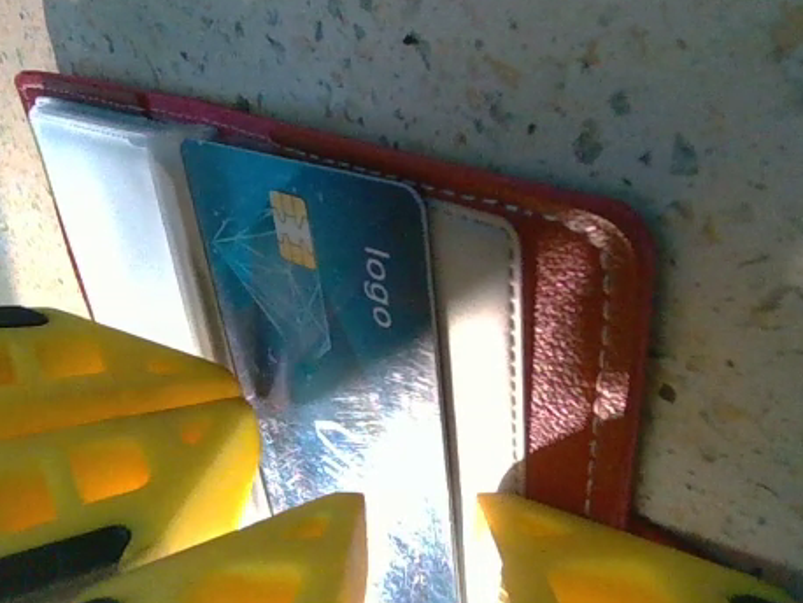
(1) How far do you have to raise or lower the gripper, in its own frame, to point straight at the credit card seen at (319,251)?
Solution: 1.3 in up
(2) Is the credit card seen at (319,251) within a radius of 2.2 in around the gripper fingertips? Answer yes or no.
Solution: yes
